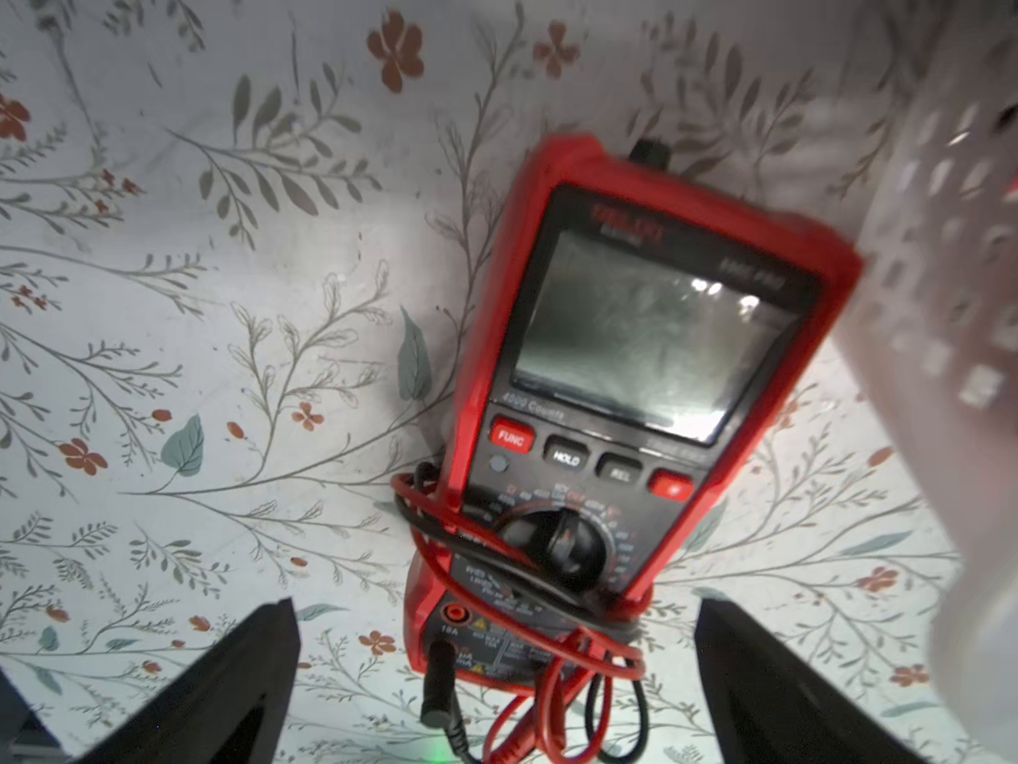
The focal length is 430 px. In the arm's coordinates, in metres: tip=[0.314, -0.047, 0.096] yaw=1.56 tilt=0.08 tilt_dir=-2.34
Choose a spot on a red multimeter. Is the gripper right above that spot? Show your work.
Red multimeter: pixel (663, 304)
Going straight down, the gripper lands at: (497, 513)
Offset right in the picture ≈ 0.038 m
Offset up in the picture ≈ 0.059 m
Picture right, in the arm's axes = (cos(yaw), sin(yaw)) = (cos(1.56), sin(1.56)) = (0.011, 1.000)
Picture up, in the arm's axes = (-sin(yaw), cos(yaw)) = (-1.000, 0.011)
Move = offset right × picture right + offset up × picture up = 0.038 × (0.011, 1.000) + 0.059 × (-1.000, 0.011) = (-0.059, 0.039) m
Goal = tip + move = (0.314, -0.047) + (-0.059, 0.039) = (0.255, -0.008) m
Length of the move = √((-0.059)² + 0.039²) = 0.071 m
Lined up (within 0.02 m)? 0.071 ≥ 0.02, so no
